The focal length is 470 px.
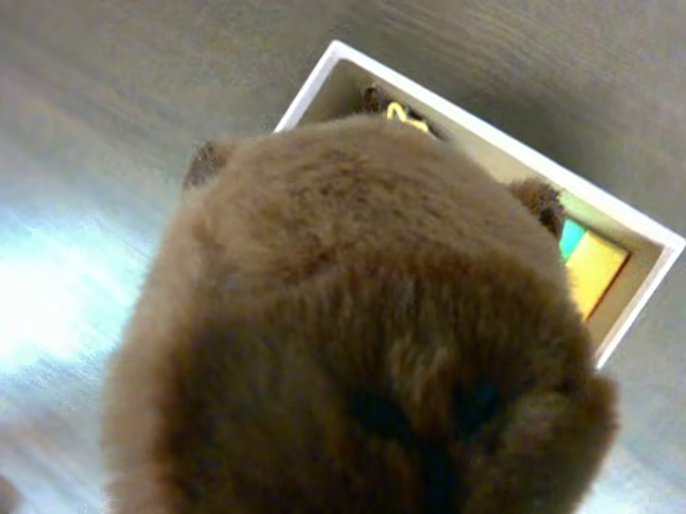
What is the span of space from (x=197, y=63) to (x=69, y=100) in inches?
4.63

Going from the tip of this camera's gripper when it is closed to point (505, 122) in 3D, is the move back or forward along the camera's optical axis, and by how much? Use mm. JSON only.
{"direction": "forward", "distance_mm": 212}

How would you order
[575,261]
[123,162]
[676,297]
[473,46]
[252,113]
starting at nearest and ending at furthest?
[575,261], [676,297], [473,46], [252,113], [123,162]

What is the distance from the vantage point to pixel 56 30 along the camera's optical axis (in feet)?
1.316

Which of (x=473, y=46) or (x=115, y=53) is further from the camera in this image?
(x=115, y=53)

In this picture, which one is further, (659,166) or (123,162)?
(123,162)

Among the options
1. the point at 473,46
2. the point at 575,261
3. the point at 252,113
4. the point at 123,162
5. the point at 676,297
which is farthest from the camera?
the point at 123,162

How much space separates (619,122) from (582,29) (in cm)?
6.9

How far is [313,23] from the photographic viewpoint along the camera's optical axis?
0.346m

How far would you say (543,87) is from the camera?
30.3 cm

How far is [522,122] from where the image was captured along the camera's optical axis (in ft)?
0.999

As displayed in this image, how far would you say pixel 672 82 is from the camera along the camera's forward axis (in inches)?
11.18

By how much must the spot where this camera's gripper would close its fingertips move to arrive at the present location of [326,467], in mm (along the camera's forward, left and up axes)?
(-44, 7, 11)

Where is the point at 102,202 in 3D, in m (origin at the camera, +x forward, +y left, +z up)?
(0.378, 0.190, 0.044)

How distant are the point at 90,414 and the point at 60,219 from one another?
0.157 meters

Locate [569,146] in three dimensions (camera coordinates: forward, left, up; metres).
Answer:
(0.296, -0.150, 0.073)

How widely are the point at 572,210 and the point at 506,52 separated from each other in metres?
0.140

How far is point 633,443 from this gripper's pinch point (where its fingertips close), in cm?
26.4

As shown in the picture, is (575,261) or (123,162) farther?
(123,162)

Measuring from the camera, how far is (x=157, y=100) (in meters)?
0.372

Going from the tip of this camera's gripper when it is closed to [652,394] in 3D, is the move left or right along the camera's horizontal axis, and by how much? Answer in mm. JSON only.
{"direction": "right", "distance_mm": 186}

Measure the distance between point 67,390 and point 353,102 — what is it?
31.2 cm

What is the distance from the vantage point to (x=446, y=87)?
31.8 cm

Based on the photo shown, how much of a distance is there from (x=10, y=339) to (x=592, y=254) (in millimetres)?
434

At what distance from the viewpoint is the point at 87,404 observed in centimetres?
36.8

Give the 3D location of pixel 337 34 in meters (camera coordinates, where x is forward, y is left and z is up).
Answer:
(0.341, 0.003, 0.164)

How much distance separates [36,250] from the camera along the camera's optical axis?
0.390 m
